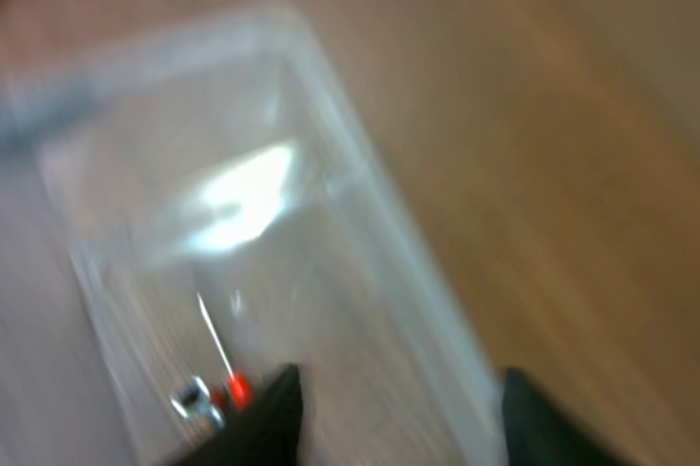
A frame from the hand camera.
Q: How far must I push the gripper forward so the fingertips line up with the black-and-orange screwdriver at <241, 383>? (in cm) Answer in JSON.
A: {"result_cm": 12}
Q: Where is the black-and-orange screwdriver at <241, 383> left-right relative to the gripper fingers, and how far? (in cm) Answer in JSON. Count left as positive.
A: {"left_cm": 10}
